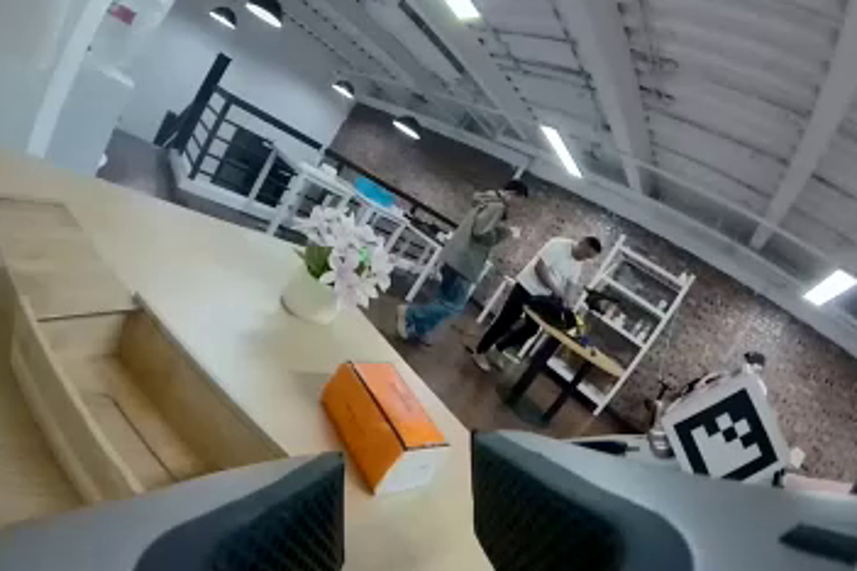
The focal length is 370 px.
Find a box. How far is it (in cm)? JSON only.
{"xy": [396, 450], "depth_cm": 36.2}
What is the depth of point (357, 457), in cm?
39.2
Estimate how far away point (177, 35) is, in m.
4.04
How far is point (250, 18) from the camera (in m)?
4.41
